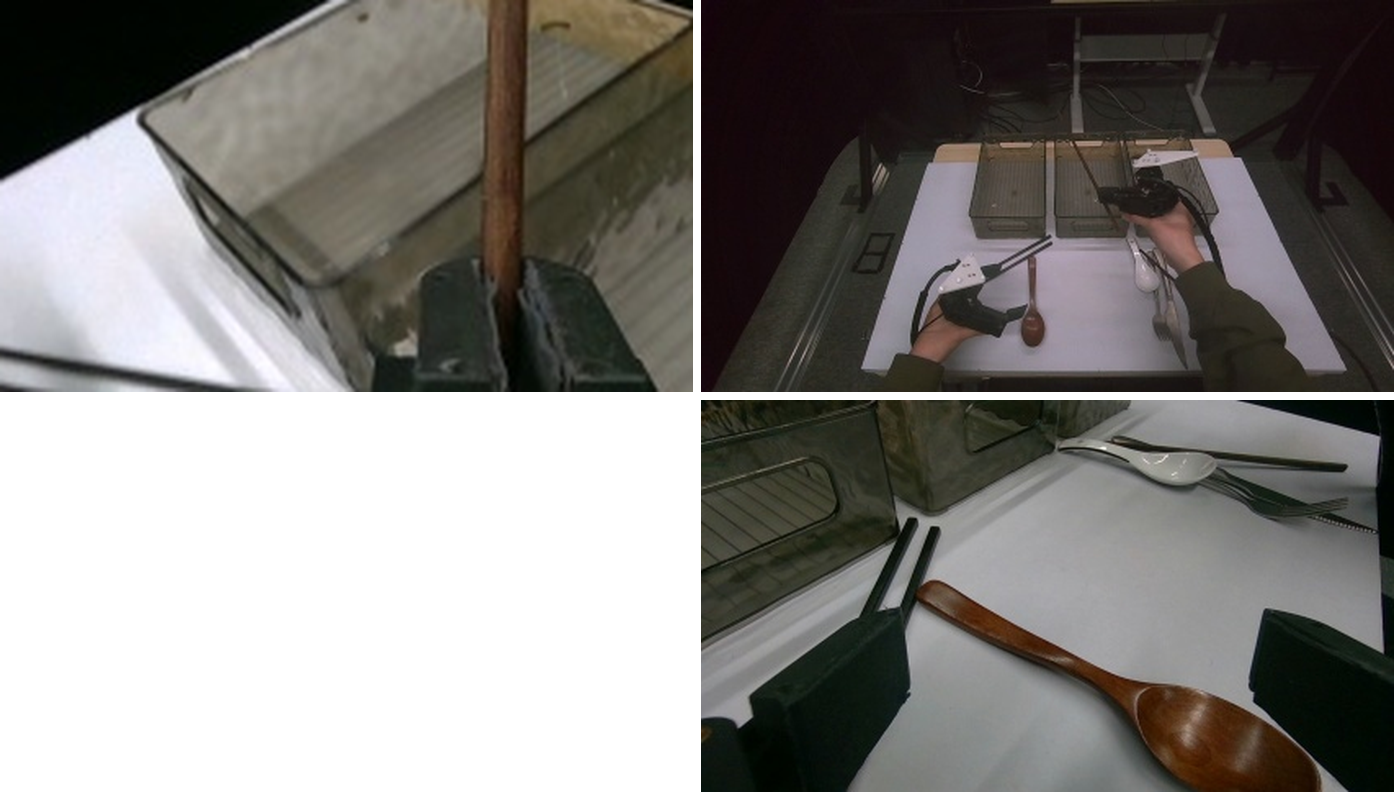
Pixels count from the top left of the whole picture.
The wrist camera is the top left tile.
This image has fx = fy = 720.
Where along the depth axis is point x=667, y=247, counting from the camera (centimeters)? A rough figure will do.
29 centimeters

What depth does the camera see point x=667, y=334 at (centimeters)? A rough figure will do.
26 centimeters

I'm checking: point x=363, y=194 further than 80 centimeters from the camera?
no

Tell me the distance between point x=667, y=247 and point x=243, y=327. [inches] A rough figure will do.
7 inches

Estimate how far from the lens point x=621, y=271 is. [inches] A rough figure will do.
11 inches

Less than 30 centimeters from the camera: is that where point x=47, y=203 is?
no

